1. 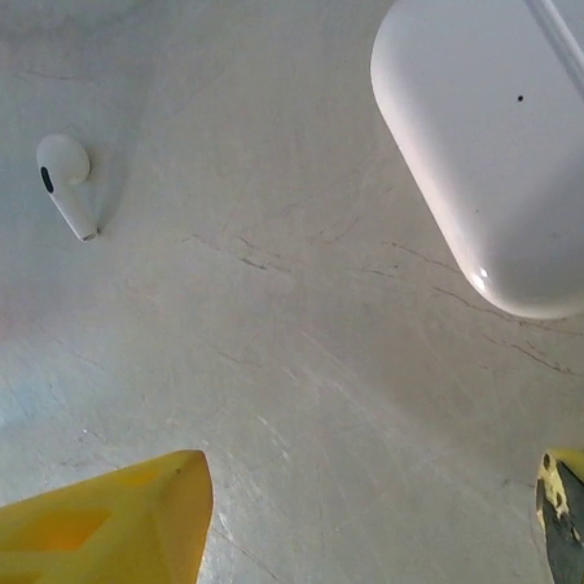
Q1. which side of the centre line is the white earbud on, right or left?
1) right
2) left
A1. 2

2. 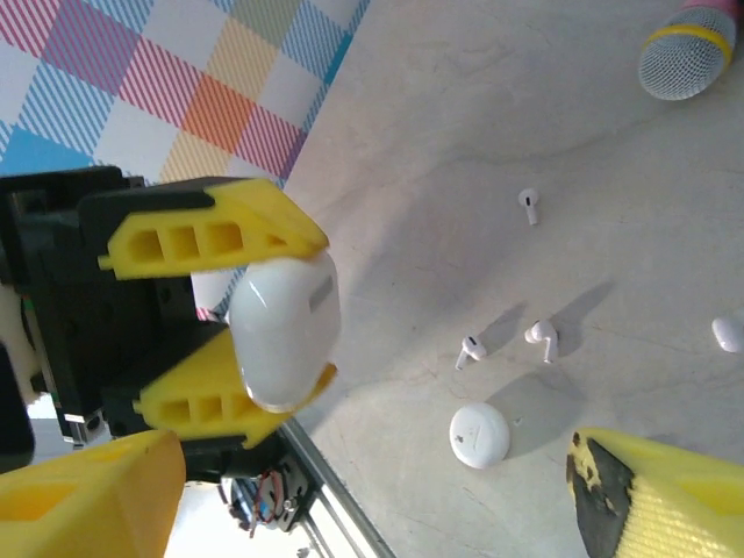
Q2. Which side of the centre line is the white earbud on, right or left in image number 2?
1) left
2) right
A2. 2

